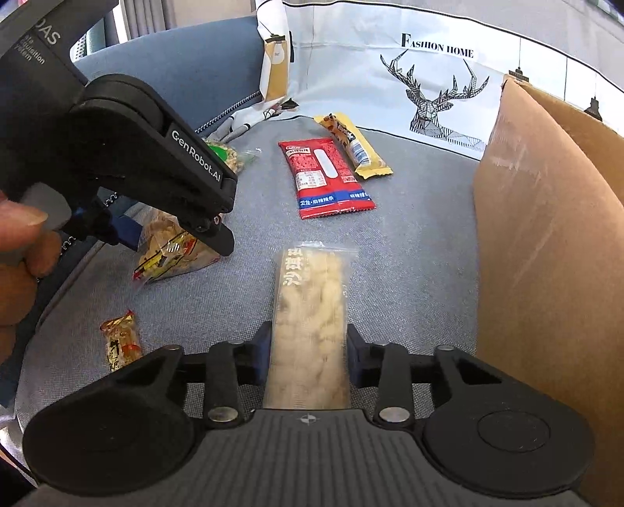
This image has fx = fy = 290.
How much further from the camera does the red packet at pixel (x=326, y=178) appear to be than the seat cushion at pixel (x=410, y=242)? [meters]
0.040 meters.
Could you estimate how far the cardboard box at pixel (x=546, y=254) is from the camera? [meters]
0.103 meters.
The small orange packet at pixel (x=121, y=343) — depth? [meters]
0.151 meters.
Which of the two, the spot at (x=475, y=129) or the yellow bar at pixel (x=353, y=146), is further from the camera?
The spot at (x=475, y=129).
